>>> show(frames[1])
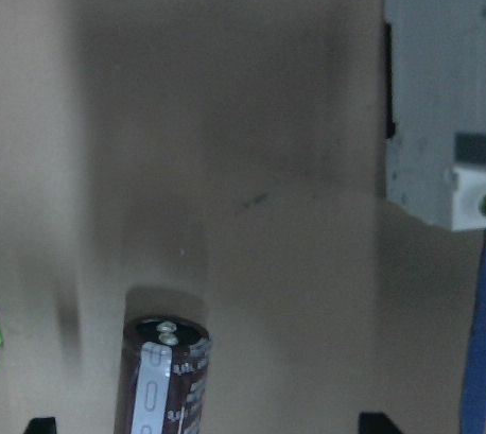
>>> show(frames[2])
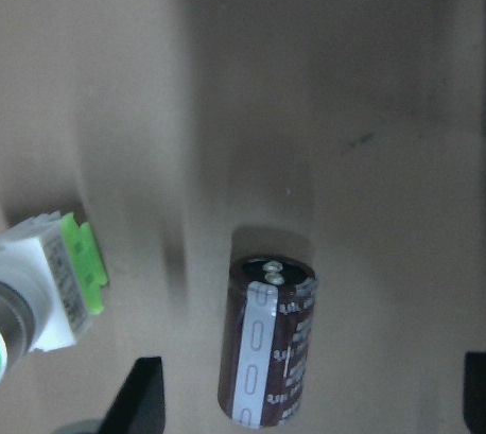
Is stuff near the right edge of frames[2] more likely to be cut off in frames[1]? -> no
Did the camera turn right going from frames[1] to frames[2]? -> no
